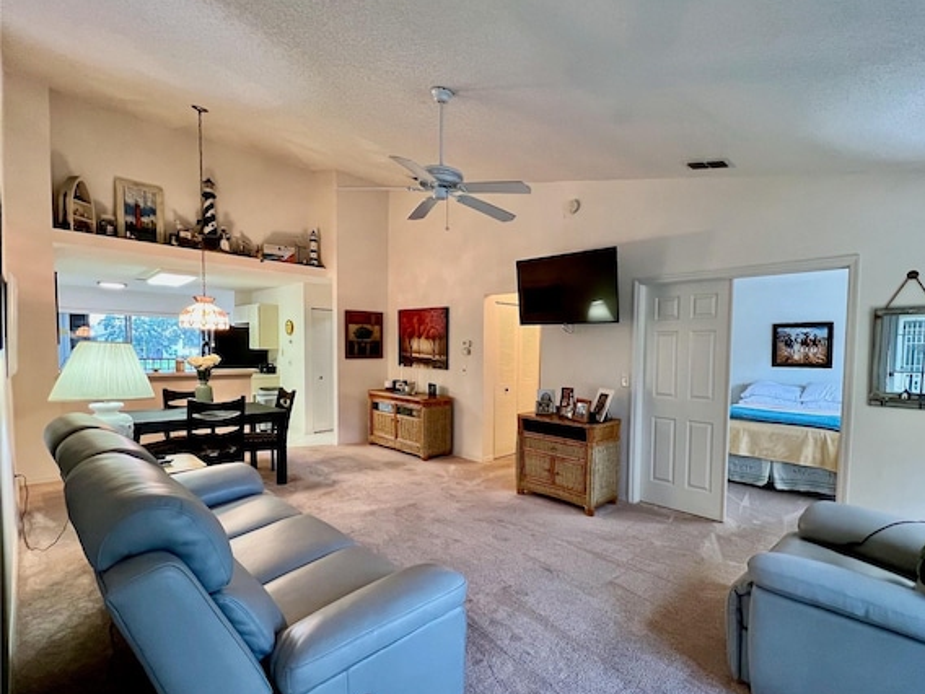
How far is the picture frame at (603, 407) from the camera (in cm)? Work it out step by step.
Edge pixels: (606, 388), (596, 422)
Real size ≈ 31.9 cm
Size in the image = √((606 − 596)² + (422 − 388)²) = 35 px
Focal length ≈ 480 px
Distance from the camera = focal length × real size / size in the image = 480 × 31.9 / 35 = 437.5 cm
